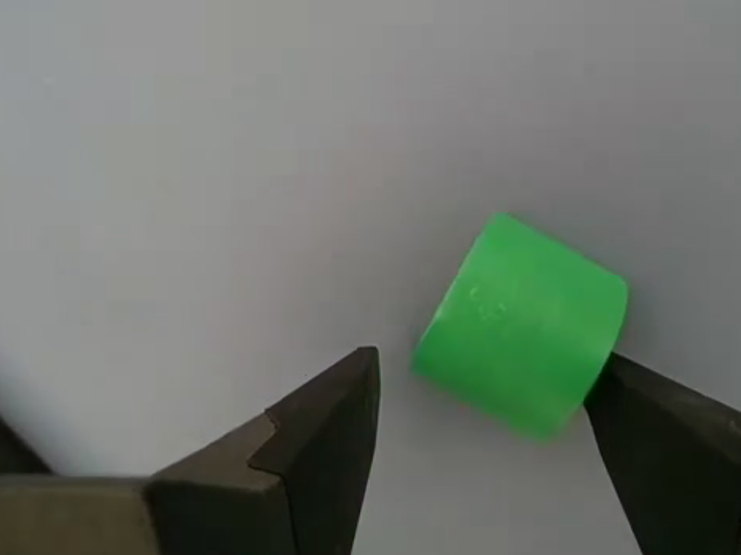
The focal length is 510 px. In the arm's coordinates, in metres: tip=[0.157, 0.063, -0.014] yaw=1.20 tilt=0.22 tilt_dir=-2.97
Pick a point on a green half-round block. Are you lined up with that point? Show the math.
Green half-round block: at (515, 349)
Where the gripper would land: (484, 375)
Error right in the picture ≈ 0.006 m
Error up in the picture ≈ 0.012 m
Picture right, in the arm's axes = (cos(yaw), sin(yaw)) = (cos(1.20), sin(1.20)) = (0.362, 0.932)
Picture up, in the arm's axes = (-sin(yaw), cos(yaw)) = (-0.932, 0.362)
Move = error right · picture right + error up · picture up = 0.006 · (0.362, 0.932) + 0.012 · (-0.932, 0.362) = (-0.009, 0.010) m
Goal = tip + move = (0.157, 0.063) + (-0.009, 0.010) = (0.148, 0.073) m
Length of the move = √((-0.009)² + 0.010²) = 0.013 m
Lined up (within 0.02 m)? 0.013 < 0.02, so yes
